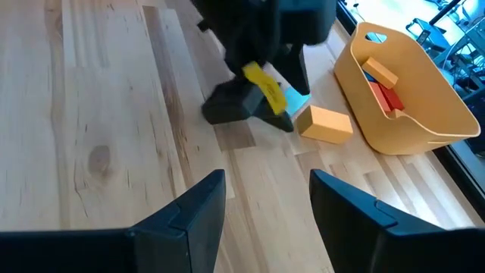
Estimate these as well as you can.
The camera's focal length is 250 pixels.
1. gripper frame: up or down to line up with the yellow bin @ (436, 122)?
Down
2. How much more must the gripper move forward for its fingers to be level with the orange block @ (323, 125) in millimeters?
185 millimetres
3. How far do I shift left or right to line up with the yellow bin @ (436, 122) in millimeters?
Right 278 millimetres
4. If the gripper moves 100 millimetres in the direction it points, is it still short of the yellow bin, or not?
Yes
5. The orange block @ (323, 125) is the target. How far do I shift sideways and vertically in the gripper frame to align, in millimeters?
Right 81 millimetres; down 34 millimetres
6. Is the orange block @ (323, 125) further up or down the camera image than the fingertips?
Up
